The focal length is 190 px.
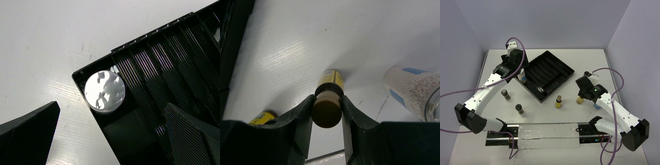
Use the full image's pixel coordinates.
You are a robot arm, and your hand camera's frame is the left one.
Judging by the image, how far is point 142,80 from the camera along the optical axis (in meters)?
0.417

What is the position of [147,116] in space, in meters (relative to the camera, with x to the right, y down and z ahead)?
(0.079, 0.071, 0.404)

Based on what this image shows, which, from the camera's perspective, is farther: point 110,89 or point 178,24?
point 178,24

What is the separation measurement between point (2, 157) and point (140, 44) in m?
0.359

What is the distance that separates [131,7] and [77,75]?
0.217 m

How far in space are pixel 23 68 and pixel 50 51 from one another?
68 millimetres

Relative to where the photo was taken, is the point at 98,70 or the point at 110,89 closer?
the point at 110,89

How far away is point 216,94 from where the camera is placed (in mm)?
415

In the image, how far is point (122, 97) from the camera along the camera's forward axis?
267 millimetres

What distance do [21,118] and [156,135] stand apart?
33.4cm

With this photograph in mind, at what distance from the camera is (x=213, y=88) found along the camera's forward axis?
41.8 cm

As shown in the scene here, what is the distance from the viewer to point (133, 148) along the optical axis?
15.51 inches

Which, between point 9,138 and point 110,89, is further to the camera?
point 110,89

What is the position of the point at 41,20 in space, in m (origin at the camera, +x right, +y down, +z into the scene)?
(-0.157, -0.144, 0.450)

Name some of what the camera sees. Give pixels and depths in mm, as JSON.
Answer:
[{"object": "black tray", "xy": [193, 62], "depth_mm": 429}, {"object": "white-lidded bottle", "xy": [104, 91], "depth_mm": 267}]

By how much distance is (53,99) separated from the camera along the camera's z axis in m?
0.414

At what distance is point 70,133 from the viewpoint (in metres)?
0.401

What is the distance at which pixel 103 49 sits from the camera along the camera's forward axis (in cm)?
43.9
